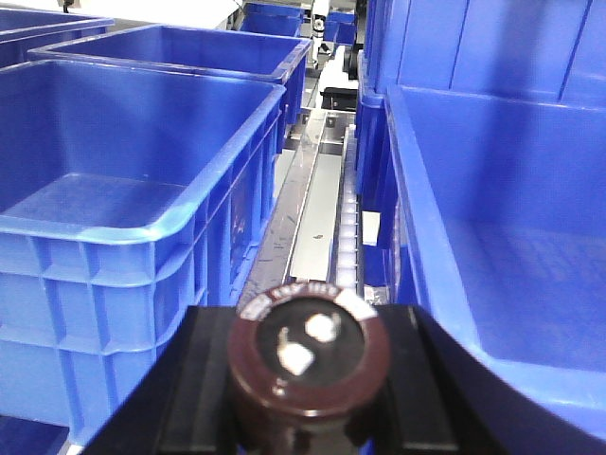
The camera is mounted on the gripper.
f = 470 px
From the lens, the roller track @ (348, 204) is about 68.7 centimeters away.
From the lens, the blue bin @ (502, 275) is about 51.8 centimeters away.
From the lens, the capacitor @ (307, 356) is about 8.4 centimeters away.
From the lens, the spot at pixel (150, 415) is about 7.5 centimeters away.
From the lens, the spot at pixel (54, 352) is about 26.7 centimeters away.
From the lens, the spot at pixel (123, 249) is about 23.4 centimeters away.
